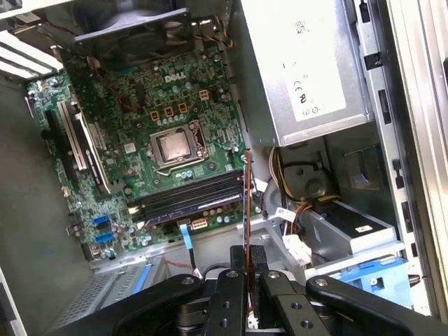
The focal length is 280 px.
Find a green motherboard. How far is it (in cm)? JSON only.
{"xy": [161, 119], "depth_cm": 35.3}
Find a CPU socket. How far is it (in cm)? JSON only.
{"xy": [178, 146], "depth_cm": 35.4}
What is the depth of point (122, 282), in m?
0.33
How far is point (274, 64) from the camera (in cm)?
21.5
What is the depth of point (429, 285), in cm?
23.1
